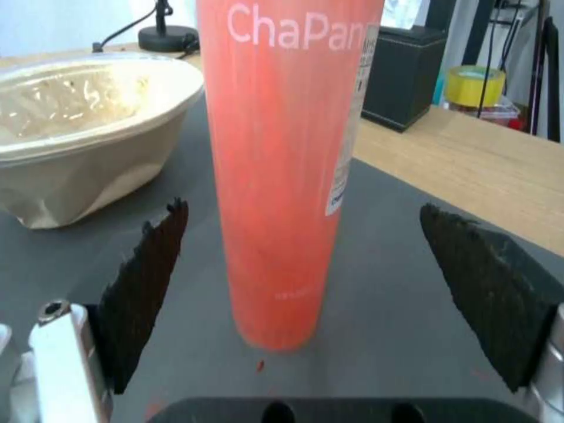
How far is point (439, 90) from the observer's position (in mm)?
714

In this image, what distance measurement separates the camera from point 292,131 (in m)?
0.102

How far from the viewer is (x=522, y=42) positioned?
1809mm

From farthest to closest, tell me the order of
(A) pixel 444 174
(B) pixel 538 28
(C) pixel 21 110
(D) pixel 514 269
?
(B) pixel 538 28 > (A) pixel 444 174 > (C) pixel 21 110 > (D) pixel 514 269

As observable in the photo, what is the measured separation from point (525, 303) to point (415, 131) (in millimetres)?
388

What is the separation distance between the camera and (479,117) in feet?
2.092

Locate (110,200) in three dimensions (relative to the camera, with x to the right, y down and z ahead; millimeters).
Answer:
(-148, -7, 245)

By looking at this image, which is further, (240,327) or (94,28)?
(94,28)

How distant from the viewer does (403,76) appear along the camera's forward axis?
1.258 ft

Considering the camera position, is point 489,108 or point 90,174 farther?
point 489,108

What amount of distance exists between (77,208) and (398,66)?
1.258 feet

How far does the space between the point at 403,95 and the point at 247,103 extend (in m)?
0.356

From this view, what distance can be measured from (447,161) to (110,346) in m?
0.399

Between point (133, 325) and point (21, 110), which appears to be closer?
point (133, 325)

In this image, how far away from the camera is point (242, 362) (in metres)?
0.166

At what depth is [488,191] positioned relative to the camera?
323 mm

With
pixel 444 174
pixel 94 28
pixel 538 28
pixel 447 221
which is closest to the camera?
pixel 447 221

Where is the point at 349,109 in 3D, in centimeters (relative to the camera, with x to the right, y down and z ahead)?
(2.6, -2.9, 10.9)

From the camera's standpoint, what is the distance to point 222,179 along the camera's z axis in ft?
0.413

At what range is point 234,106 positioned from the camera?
103 millimetres

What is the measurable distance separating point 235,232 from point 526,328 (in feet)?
0.350

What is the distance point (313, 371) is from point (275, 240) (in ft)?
0.247

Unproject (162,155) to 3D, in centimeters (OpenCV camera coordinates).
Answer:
(-11.0, -3.8, 26.1)
